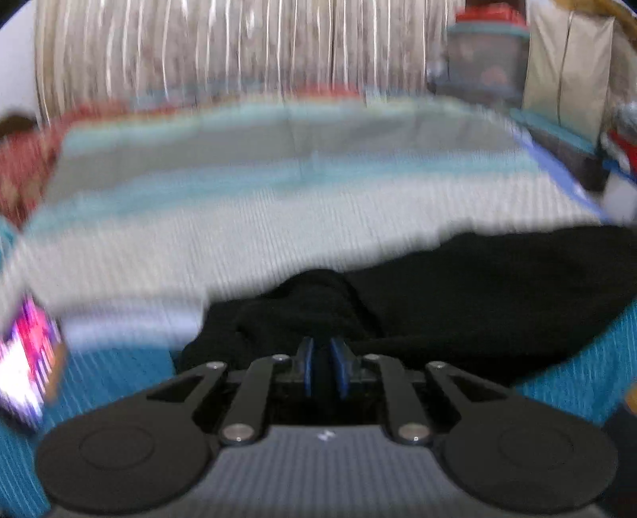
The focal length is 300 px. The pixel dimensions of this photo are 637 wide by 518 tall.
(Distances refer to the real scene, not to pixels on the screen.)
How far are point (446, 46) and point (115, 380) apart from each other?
161.5cm

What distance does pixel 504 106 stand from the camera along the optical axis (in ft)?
2.660

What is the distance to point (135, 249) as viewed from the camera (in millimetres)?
422

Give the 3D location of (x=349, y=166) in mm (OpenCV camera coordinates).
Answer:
(67, -201, 611)

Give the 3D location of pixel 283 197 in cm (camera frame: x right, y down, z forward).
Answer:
(-6.5, -11.4, 53.8)

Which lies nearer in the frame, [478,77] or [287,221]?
[287,221]

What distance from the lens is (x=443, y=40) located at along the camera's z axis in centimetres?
103.8

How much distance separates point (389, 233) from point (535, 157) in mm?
631

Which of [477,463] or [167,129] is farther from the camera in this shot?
[167,129]

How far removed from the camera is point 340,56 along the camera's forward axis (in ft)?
3.605

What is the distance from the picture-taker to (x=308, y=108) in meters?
0.753

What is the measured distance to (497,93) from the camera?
2.693 feet

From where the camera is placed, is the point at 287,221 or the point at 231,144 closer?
the point at 287,221

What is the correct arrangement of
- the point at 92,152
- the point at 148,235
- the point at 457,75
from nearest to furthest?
the point at 148,235, the point at 92,152, the point at 457,75

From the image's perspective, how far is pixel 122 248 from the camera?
0.430 m

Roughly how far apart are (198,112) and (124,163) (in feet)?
1.075

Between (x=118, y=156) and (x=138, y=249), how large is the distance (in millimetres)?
401

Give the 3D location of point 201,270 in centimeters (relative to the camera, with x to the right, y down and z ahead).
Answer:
(-15.4, 1.4, 36.6)

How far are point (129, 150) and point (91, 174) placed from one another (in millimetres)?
123

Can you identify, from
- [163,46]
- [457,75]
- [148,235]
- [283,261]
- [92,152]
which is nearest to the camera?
[283,261]

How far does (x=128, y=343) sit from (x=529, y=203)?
28.02 inches

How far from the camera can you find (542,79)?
580 millimetres

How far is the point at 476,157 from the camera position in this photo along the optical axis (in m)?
0.653
